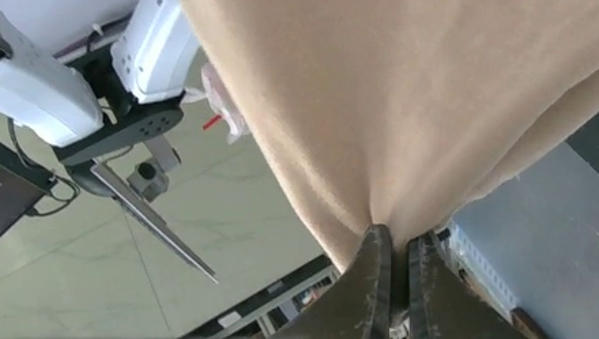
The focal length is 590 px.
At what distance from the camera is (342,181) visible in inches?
6.64

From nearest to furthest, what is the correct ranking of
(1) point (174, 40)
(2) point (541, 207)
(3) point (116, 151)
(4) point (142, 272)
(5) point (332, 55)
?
(5) point (332, 55), (2) point (541, 207), (1) point (174, 40), (3) point (116, 151), (4) point (142, 272)

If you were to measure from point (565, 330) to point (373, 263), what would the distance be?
51.8 cm

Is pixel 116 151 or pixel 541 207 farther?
pixel 116 151

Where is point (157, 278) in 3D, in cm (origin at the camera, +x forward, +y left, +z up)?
(316.5, 70.6, -54.5)

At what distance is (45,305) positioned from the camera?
309.7cm

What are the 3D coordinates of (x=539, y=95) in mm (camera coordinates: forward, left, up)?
(157, -67, 21)

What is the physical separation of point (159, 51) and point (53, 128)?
0.133 m

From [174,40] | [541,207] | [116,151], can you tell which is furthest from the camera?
[116,151]

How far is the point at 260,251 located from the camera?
3872mm

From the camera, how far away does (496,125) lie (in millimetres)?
151

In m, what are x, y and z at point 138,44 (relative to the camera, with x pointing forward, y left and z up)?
(0.556, 0.141, 0.113)

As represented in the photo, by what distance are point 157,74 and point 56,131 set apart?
11.1cm

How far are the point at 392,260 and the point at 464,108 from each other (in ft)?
0.209

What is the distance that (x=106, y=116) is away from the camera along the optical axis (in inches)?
25.22

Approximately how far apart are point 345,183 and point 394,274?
0.067 metres

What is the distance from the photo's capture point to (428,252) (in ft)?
0.374

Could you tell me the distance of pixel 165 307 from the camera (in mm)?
3110

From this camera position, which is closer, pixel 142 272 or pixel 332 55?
pixel 332 55

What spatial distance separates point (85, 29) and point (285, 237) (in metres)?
3.101

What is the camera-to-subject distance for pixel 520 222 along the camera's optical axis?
1.688 ft

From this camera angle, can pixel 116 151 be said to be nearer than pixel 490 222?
No

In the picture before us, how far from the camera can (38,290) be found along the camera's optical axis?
3128 mm
